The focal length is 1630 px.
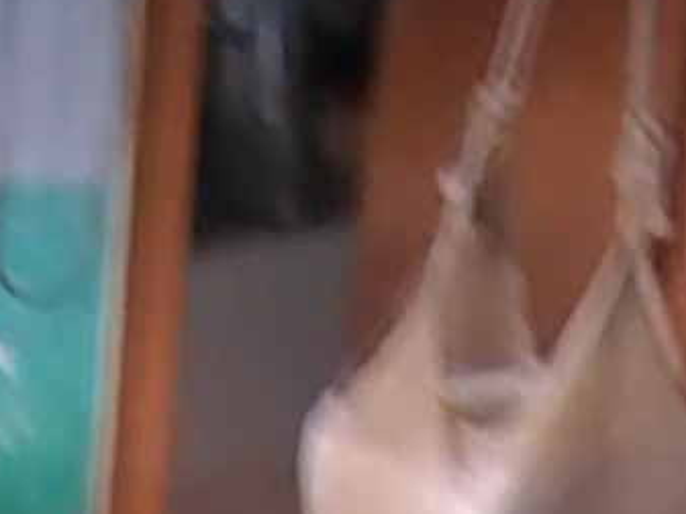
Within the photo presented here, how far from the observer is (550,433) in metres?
1.684

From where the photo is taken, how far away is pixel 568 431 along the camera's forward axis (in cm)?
169.5

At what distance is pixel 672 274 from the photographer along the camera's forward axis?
2252 mm

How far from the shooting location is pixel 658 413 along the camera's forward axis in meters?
1.772

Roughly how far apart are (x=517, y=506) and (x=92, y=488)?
52.2 cm

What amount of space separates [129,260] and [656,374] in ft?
1.973

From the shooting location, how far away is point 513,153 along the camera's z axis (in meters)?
2.012

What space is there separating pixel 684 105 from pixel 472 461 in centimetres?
84.6

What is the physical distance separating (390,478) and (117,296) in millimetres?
386

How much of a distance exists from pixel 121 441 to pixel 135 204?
0.281m

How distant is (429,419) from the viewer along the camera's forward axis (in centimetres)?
173.4

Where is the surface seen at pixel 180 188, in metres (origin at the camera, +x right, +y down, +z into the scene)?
(-0.191, -0.081, 1.925)

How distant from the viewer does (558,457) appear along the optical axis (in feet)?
5.519

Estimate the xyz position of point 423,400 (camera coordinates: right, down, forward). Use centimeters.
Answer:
(8.5, 15.3, 174.2)

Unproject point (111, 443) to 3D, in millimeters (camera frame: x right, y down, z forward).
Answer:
(-270, 218, 1891)

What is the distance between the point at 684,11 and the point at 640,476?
0.822 metres

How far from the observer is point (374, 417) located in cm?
175.4

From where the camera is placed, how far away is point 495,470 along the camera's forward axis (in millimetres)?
1664
